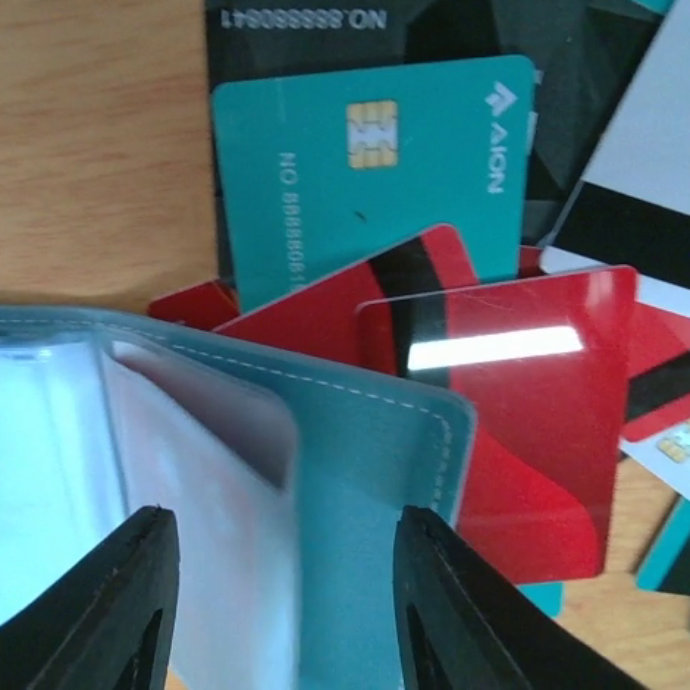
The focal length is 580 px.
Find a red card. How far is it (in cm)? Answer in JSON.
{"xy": [536, 347], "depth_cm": 11.6}
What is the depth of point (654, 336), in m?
0.115
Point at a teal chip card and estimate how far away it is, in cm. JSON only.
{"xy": [339, 163], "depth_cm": 10.2}
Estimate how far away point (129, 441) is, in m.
0.125
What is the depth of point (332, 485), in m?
0.114
